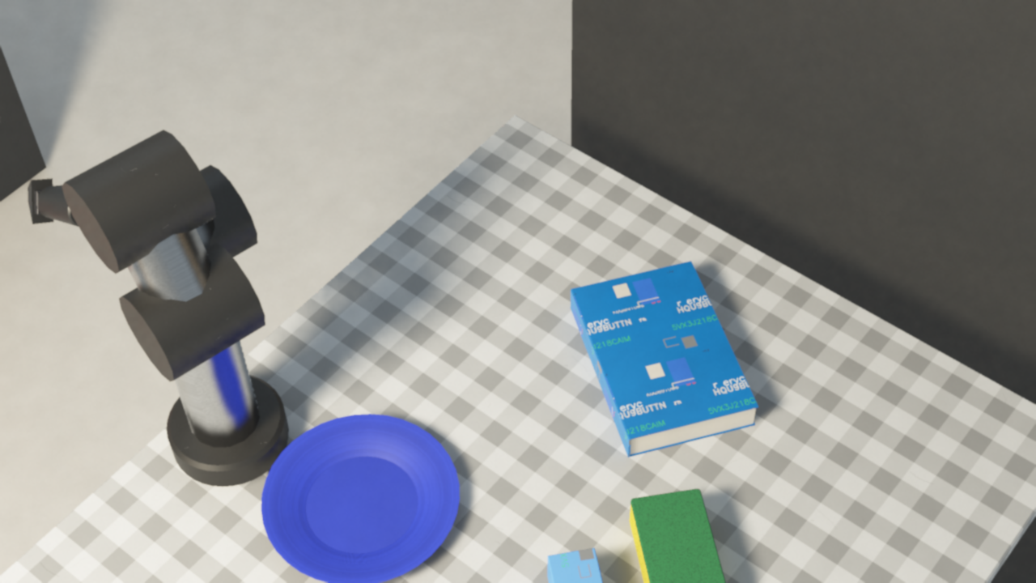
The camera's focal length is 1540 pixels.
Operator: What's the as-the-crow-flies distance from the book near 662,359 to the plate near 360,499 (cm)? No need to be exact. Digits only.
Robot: 32
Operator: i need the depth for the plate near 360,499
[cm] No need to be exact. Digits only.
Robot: 143
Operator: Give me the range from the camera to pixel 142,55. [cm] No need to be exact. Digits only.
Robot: 280
